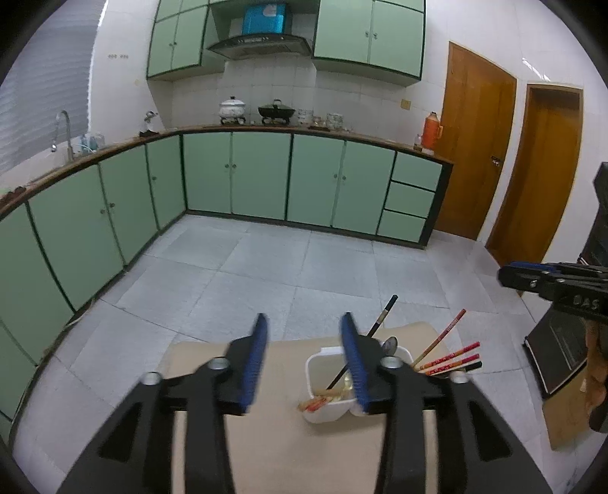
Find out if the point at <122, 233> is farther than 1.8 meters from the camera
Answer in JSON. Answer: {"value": false}
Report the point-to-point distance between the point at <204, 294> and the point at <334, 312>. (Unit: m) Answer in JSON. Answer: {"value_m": 0.70}
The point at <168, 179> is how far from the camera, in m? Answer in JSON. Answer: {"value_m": 1.52}
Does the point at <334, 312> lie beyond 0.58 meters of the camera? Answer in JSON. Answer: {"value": true}
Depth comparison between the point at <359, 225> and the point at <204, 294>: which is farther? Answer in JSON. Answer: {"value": "point at <359, 225>"}
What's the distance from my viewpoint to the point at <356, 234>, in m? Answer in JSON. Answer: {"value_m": 1.80}
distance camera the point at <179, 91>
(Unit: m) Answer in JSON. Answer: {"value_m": 1.69}
